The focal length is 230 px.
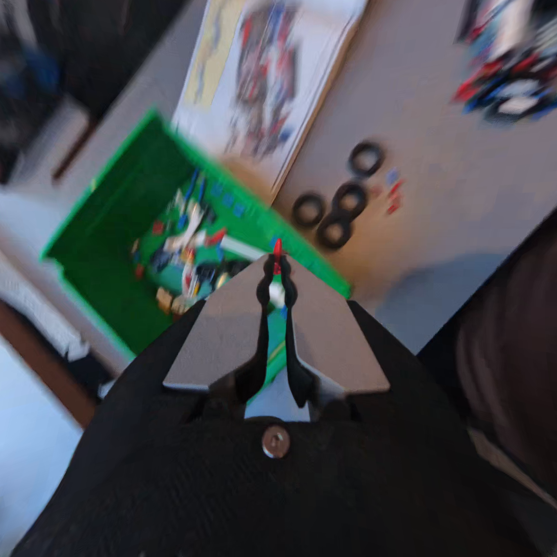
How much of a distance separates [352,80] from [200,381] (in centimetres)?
41.3

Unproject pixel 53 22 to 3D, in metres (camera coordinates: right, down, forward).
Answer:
(-0.300, -0.341, 0.311)

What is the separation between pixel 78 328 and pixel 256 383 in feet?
1.428

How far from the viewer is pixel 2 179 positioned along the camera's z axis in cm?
38.3

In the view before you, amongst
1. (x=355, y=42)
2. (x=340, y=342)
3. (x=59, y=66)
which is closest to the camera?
(x=340, y=342)

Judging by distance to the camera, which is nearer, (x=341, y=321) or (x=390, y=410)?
(x=390, y=410)

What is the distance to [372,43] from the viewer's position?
1.039 feet

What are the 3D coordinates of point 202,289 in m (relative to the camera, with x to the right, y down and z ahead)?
(-0.112, 0.017, 0.345)

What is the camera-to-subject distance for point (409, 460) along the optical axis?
1.85 inches

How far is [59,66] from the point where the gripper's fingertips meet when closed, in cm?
48.0

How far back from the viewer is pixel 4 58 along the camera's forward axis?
0.999 ft

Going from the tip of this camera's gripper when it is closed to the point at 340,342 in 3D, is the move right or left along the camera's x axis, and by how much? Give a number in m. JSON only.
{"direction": "right", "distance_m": 0.021}

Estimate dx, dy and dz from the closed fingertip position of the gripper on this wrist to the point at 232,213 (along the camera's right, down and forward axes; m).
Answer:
(-0.067, -0.079, 0.188)

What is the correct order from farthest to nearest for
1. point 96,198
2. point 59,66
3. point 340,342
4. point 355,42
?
1. point 59,66
2. point 355,42
3. point 96,198
4. point 340,342

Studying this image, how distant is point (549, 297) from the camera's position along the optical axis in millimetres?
275

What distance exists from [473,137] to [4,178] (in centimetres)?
70.7

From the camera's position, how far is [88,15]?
1.080 feet

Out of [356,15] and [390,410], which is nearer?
[390,410]

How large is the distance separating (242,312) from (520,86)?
425 millimetres

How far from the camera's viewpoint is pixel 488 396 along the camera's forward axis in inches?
12.71

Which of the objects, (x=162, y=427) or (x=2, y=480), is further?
(x=2, y=480)

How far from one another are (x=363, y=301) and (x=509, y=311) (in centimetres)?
18.9

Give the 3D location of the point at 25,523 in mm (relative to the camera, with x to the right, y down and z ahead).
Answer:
(-315, 304, 290)

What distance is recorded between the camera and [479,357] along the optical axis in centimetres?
33.5

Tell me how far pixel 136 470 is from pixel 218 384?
2.4cm

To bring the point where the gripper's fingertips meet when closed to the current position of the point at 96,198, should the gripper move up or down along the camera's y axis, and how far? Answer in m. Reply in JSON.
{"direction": "up", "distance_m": 0.077}

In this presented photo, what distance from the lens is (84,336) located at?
37.2cm
